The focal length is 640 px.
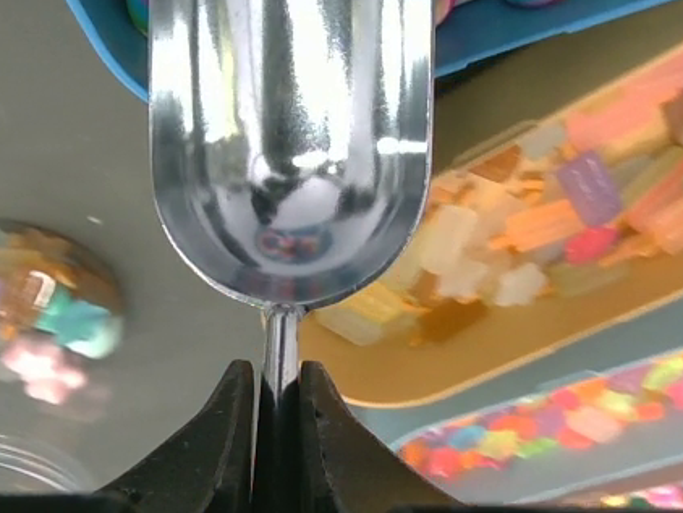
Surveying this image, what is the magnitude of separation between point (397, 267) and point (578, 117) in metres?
0.080

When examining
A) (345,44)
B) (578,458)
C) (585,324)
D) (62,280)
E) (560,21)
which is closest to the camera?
(345,44)

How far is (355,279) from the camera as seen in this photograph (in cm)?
12.9

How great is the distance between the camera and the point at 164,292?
0.840 ft

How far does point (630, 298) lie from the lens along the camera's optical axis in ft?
0.802

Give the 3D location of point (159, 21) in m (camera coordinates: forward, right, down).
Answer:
(0.116, -0.033, -0.043)

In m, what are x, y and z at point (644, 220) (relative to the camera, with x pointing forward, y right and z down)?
(0.231, 0.106, -0.012)

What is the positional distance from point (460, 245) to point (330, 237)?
0.408 ft

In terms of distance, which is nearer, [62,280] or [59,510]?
[59,510]

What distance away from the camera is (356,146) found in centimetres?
12.3

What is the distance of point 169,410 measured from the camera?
1.019 feet

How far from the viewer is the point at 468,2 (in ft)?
0.578

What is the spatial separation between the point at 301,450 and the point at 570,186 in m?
0.162

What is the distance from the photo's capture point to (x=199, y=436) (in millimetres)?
98

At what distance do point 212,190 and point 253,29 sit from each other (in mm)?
30

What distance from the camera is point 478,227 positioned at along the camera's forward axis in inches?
9.40

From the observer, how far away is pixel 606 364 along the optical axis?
26.4 centimetres

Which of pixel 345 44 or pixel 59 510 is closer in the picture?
pixel 59 510

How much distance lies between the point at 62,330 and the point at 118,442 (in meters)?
0.122

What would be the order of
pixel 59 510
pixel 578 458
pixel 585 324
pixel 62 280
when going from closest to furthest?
pixel 59 510
pixel 62 280
pixel 585 324
pixel 578 458

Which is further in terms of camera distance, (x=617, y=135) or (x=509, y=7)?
(x=617, y=135)

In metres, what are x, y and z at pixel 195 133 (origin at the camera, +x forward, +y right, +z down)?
(0.120, -0.028, -0.023)

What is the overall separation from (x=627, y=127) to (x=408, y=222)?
130mm
